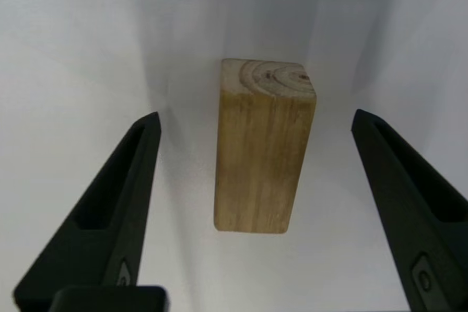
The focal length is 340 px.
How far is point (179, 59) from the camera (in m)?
0.124
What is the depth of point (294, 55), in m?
0.124
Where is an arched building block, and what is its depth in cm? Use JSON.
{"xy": [262, 149], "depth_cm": 10.4}
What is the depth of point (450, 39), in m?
0.122
